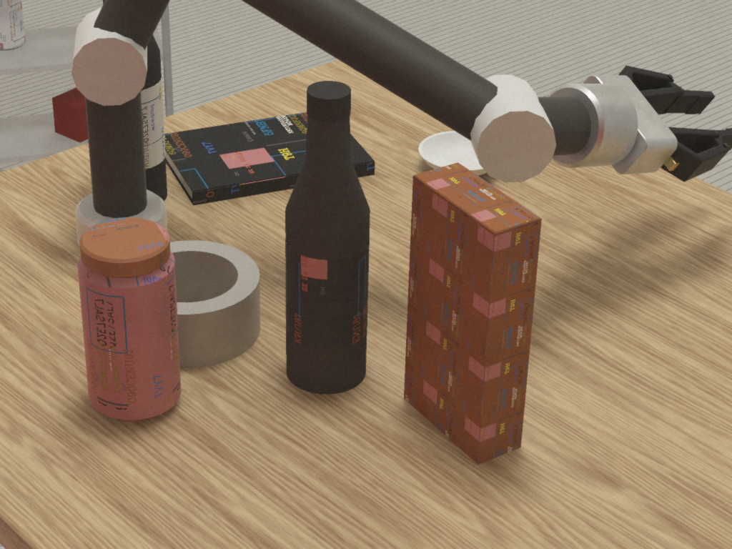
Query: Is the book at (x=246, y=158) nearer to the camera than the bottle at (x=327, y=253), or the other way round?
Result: It's the bottle.
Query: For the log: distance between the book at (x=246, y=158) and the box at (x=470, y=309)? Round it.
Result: They're about 46 cm apart.
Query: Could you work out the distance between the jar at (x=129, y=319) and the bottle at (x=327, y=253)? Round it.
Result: Estimated: 14 cm.
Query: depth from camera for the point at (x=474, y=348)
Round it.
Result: 105 cm from the camera.
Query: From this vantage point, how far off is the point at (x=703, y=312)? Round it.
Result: Its depth is about 127 cm.
